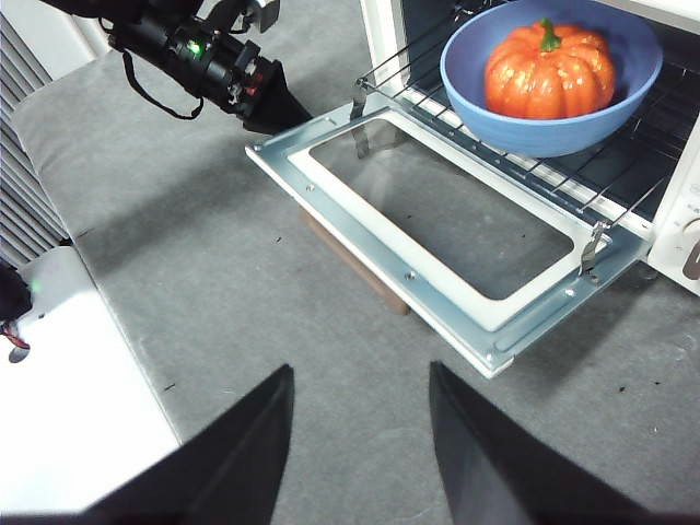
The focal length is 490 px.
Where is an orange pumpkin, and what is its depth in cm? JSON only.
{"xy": [550, 71], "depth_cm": 31.0}
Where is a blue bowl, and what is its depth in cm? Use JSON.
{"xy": [636, 49], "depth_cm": 30.8}
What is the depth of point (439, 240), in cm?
42.2
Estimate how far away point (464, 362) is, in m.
0.357
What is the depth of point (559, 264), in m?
0.335
